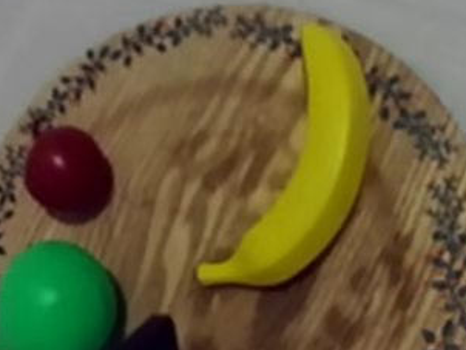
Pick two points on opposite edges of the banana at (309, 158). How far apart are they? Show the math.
Actual size ≈ 14.0 cm
Edge pixels: (255, 286), (354, 55)
Size in pixels = √((354 − 255)² + (286 − 55)²) = 251 px
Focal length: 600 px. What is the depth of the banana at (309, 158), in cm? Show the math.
Distance = focal length × actual size / size in pixels = 600 × 14.0 / 251 = 33.5 cm
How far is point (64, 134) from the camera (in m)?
0.324
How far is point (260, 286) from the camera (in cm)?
33.4
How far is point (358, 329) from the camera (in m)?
0.319
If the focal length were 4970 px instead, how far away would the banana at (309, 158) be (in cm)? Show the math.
Distance = focal length × actual size / size in pixels = 4970 × 14.0 / 251 = 277.2 cm
